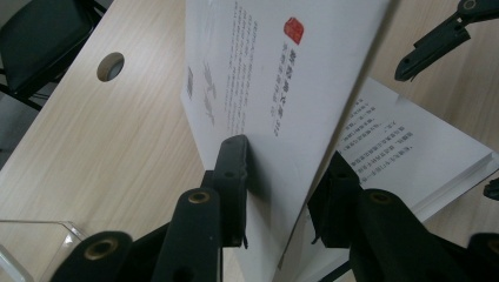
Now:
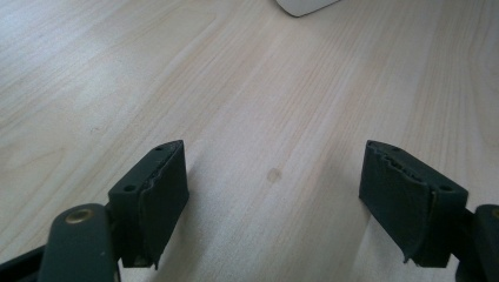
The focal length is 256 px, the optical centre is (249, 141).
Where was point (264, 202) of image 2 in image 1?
out of view
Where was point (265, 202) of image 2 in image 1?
out of view
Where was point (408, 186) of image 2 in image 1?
on the gripper
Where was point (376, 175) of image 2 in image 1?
on the gripper
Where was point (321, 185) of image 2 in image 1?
out of view
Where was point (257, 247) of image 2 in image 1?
out of view
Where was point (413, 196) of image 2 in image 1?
on the gripper
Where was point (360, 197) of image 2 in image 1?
out of view
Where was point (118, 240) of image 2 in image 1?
on the gripper
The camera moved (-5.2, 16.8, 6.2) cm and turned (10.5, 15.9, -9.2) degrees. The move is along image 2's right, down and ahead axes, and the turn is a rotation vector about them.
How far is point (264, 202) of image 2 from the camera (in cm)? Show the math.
In image 1: out of view, so can't triangulate
Depth ~ 10.3 cm
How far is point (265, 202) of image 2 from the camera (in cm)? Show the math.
In image 1: out of view, so can't triangulate
Depth ~ 10.3 cm
